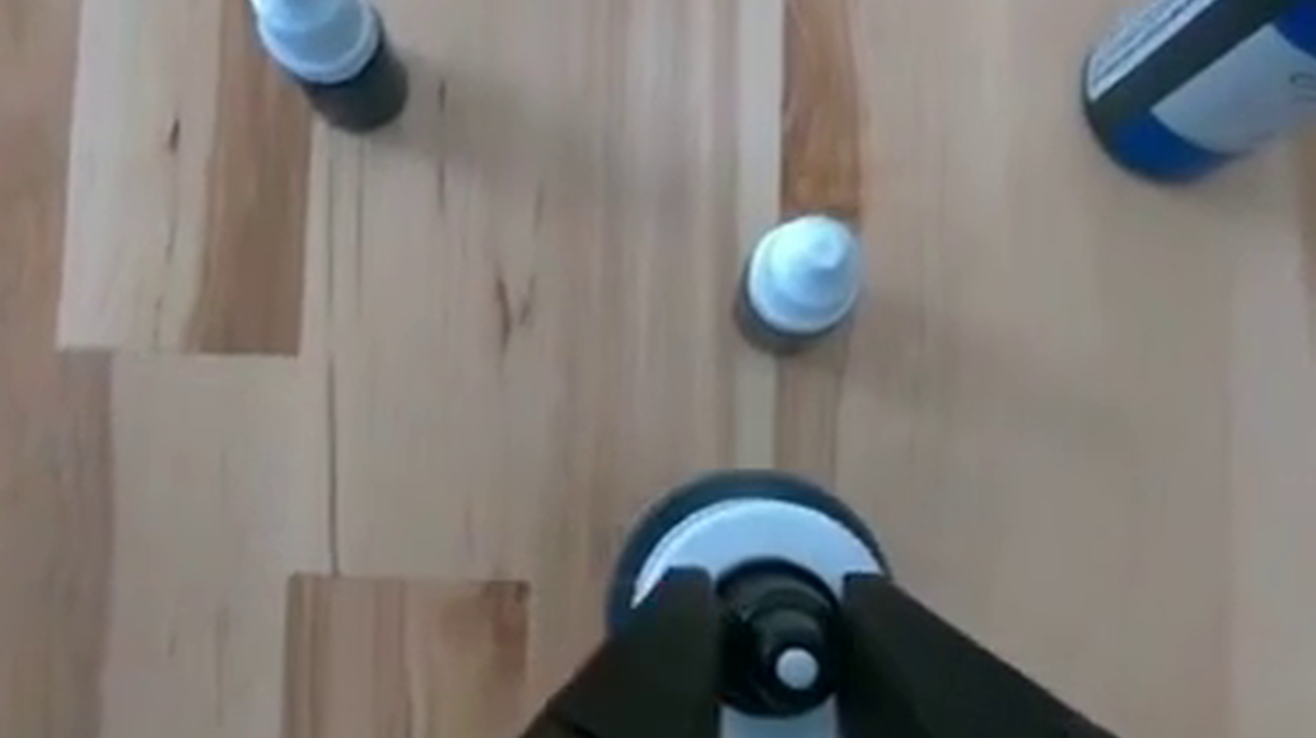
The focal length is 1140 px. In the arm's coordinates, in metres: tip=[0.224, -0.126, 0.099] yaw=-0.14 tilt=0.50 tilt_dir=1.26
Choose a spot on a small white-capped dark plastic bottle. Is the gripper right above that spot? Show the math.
Small white-capped dark plastic bottle: pixel (796, 669)
Spot straight below the gripper: (798, 635)
Error right in the picture ≈ -0.003 m
Error up in the picture ≈ -0.002 m
Picture right, in the arm's axes = (cos(yaw), sin(yaw)) = (cos(-0.14), sin(-0.14)) = (0.990, -0.140)
Picture up, in the arm's axes = (-sin(yaw), cos(yaw)) = (0.140, 0.990)
Move = error right × picture right + error up × picture up = -0.003 × (0.990, -0.140) + (-0.002) × (0.140, 0.990) = (-0.003, -0.002) m
Target = tip + move = (0.224, -0.126) + (-0.003, -0.002) = (0.221, -0.128) m
Distance to move = √((-0.003)² + (-0.002)²) = 0.004 m
Lined up (within 0.02 m)? 0.004 < 0.02, so yes
